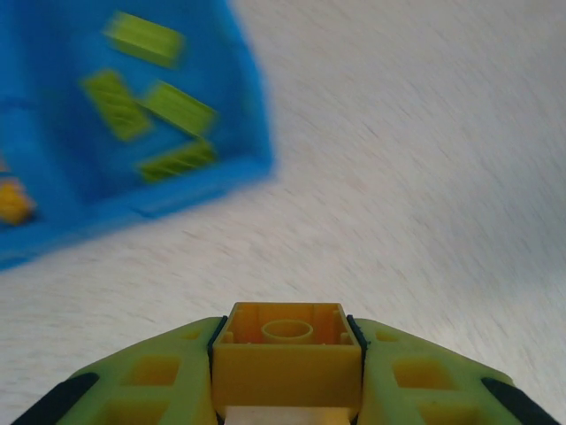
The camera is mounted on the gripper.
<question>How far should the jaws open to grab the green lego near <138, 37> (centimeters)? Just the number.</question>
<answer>4</answer>
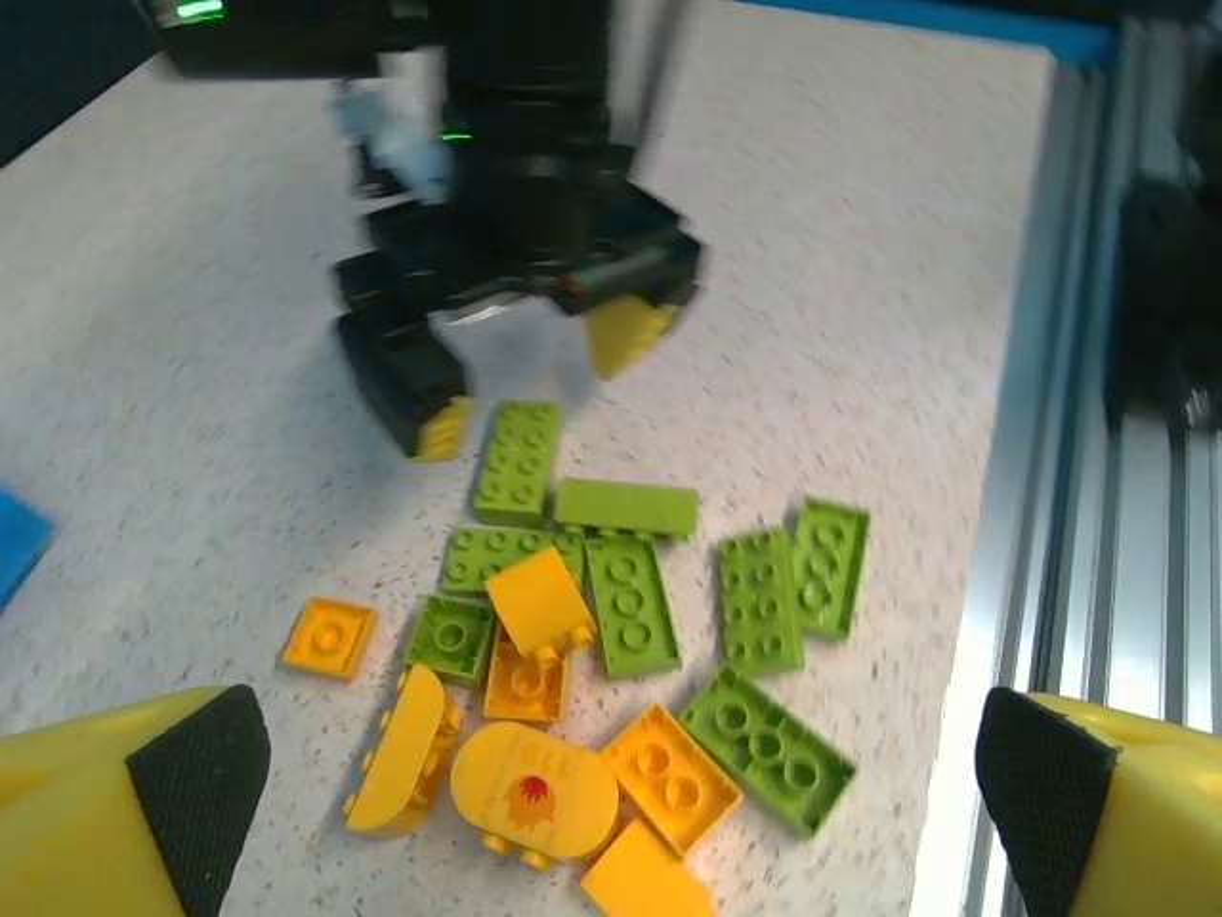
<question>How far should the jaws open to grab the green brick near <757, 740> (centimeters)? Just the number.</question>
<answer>3</answer>
